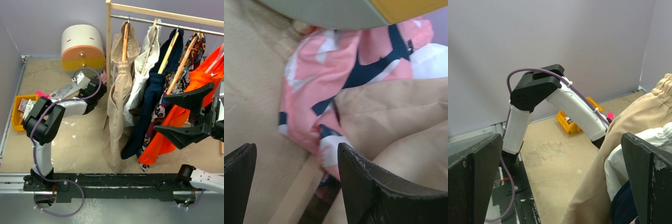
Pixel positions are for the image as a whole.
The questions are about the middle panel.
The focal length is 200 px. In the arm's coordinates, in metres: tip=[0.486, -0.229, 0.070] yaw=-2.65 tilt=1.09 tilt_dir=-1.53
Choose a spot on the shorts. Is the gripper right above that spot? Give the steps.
Shorts: pixel (325, 79)
Spot straight below the gripper: (263, 144)
Offset right in the picture ≈ 0.036 m
Offset up in the picture ≈ 0.059 m
Picture right, in the arm's axes = (cos(yaw), sin(yaw)) = (cos(-2.65), sin(-2.65)) = (-0.882, -0.472)
Picture up, in the arm's axes = (-sin(yaw), cos(yaw)) = (0.472, -0.882)
Move = offset right × picture right + offset up × picture up = 0.036 × (-0.882, -0.472) + 0.059 × (0.472, -0.882) = (-0.004, -0.069) m
Goal = tip + move = (0.486, -0.229) + (-0.004, -0.069) = (0.482, -0.298) m
Distance to move = √((-0.004)² + (-0.069)²) = 0.069 m
Lined up (within 0.02 m)? 0.069 ≥ 0.02, so no
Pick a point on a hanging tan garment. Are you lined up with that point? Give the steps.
Hanging tan garment: pixel (423, 121)
Spot straight below the gripper: (263, 144)
Offset right in the picture ≈ 0.118 m
Offset up in the picture ≈ 0.022 m
Picture right, in the arm's axes = (cos(yaw), sin(yaw)) = (cos(-2.65), sin(-2.65)) = (-0.882, -0.472)
Picture up, in the arm's axes = (-sin(yaw), cos(yaw)) = (0.472, -0.882)
Move = offset right × picture right + offset up × picture up = 0.118 × (-0.882, -0.472) + 0.022 × (0.472, -0.882) = (-0.094, -0.075) m
Goal = tip + move = (0.486, -0.229) + (-0.094, -0.075) = (0.392, -0.304) m
Distance to move = √((-0.094)² + (-0.075)²) = 0.120 m
Lined up (within 0.02 m)? 0.120 ≥ 0.02, so no
